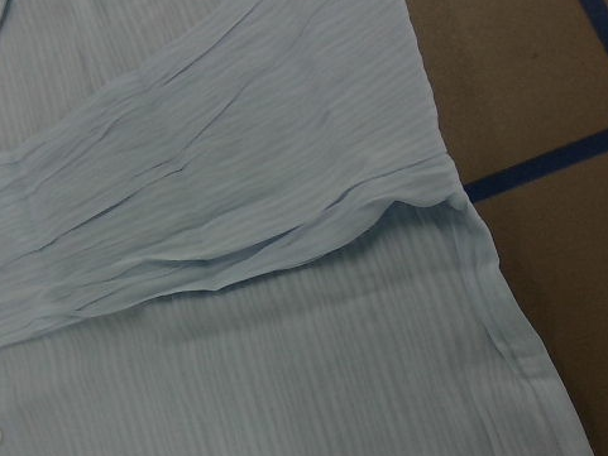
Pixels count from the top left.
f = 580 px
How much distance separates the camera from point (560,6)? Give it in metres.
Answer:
about 0.29 metres
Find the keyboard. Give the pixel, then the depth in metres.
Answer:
not in the image
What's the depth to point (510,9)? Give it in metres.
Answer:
about 0.30 metres
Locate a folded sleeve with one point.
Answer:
(158,211)
